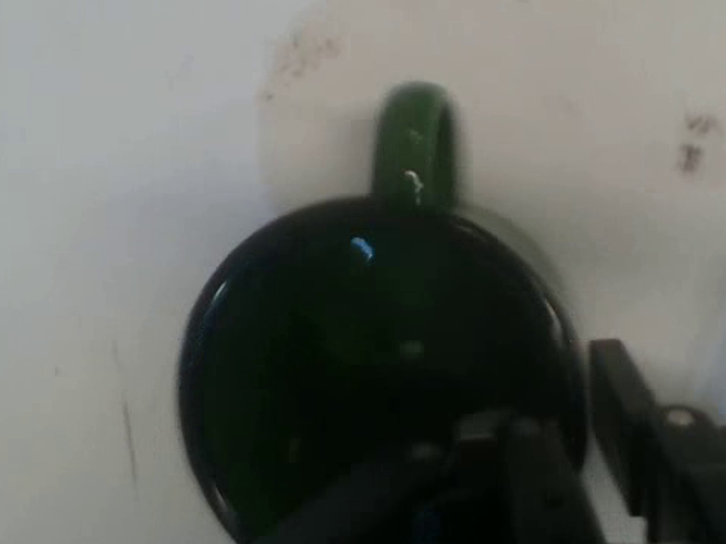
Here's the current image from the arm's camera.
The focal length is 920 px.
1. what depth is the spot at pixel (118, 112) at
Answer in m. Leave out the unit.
0.288
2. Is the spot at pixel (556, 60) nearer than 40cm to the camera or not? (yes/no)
Yes
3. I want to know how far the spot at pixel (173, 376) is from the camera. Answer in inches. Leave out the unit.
11.7
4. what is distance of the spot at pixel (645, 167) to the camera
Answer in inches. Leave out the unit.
9.6
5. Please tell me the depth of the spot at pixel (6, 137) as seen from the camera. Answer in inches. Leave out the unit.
11.9
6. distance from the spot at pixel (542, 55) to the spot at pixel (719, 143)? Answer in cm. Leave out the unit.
5.1
